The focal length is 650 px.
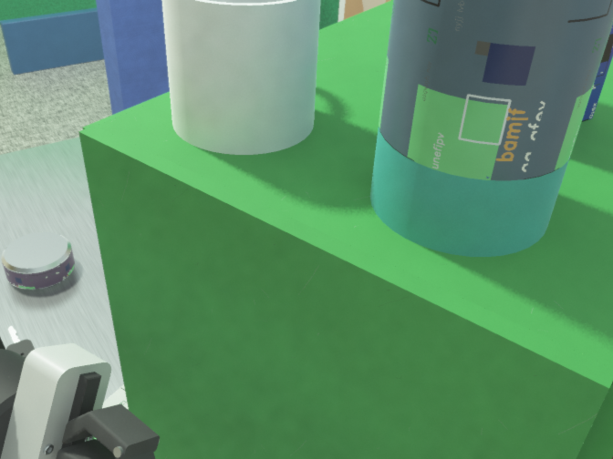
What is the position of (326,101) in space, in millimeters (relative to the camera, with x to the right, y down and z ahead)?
(13, -83, 418)

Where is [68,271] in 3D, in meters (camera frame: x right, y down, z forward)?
(-0.307, 0.055, 0.838)

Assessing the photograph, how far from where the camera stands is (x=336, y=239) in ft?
0.970

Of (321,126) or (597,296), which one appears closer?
(597,296)

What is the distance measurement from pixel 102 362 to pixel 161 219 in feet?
0.279

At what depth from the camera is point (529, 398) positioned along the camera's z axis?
0.838 feet

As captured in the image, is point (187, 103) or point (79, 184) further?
point (79, 184)

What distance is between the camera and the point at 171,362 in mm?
428

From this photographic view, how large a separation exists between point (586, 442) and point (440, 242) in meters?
0.102

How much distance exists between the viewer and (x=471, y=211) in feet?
0.909

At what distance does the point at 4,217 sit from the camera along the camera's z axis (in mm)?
946

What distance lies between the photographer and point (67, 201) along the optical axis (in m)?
0.986

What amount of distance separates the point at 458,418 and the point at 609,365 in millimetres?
72

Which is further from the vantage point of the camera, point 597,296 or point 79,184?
point 79,184

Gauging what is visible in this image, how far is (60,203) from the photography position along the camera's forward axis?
3.217 feet

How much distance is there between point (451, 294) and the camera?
268mm

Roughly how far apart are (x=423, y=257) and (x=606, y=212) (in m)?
0.106

